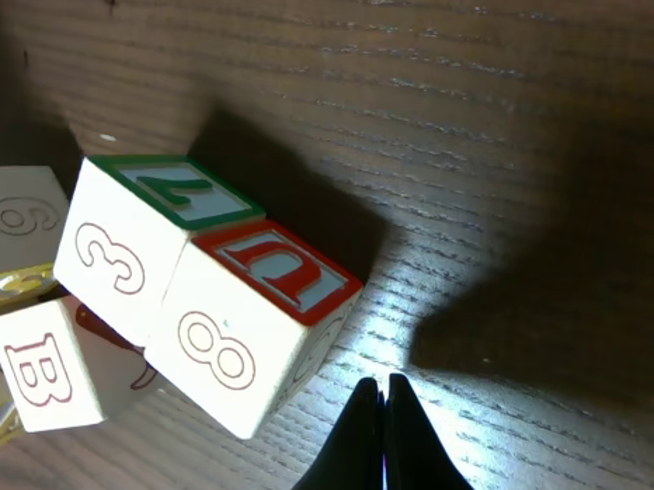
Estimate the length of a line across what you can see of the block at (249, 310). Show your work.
Actual size ≈ 4.0 cm
Endpoints: (189, 397), (298, 240)
Size in the image = sqrt((298 - 189)^2 + (397 - 240)^2) = 191 px
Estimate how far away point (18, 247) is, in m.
0.12
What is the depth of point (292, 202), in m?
0.11
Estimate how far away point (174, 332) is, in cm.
9.0
